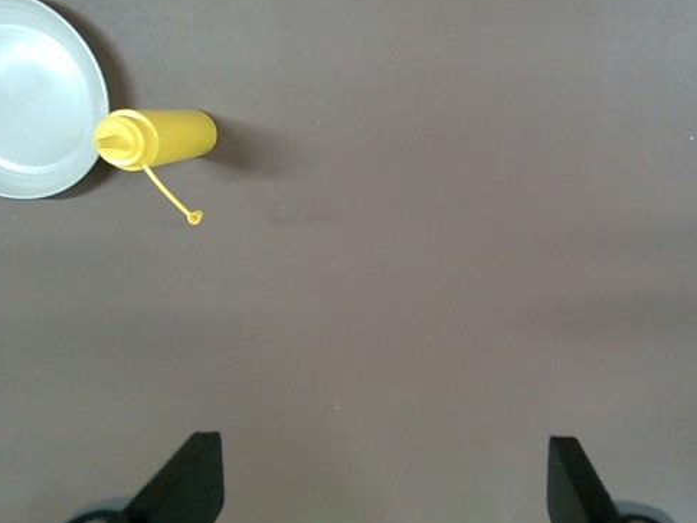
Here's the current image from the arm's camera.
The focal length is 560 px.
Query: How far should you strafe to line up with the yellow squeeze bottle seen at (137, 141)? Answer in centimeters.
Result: 20.8 centimeters left.
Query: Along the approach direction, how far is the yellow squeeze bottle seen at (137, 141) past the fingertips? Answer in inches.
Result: 10.9 inches.
